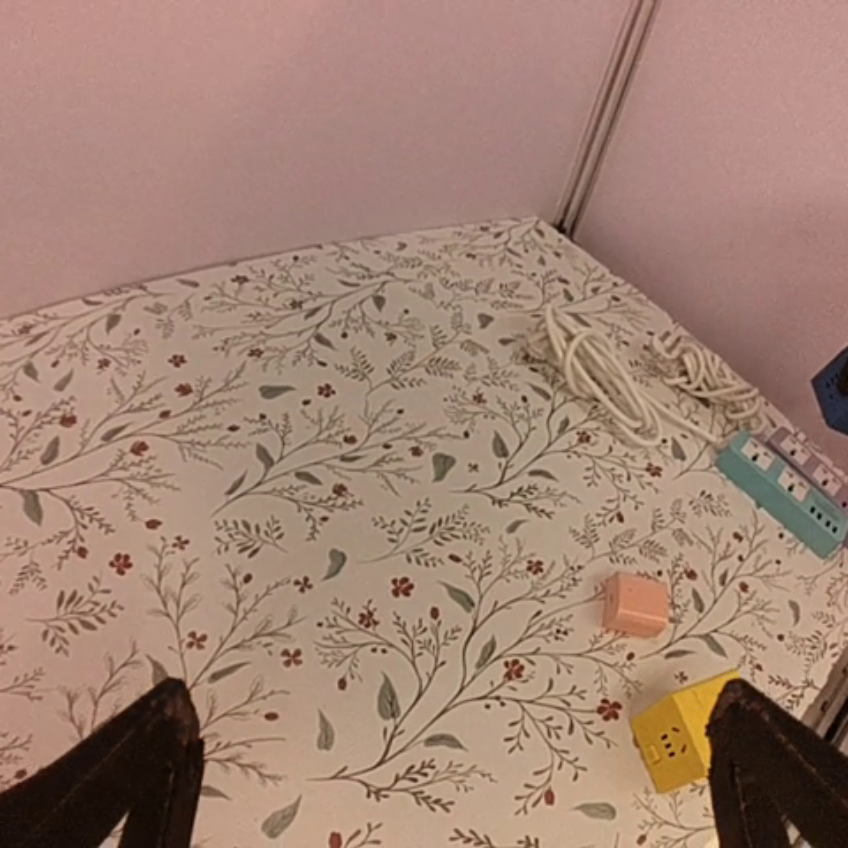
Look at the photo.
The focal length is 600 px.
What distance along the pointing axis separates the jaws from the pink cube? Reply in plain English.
0.248m forward.
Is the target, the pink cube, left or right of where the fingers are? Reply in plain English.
Confirmed: right.
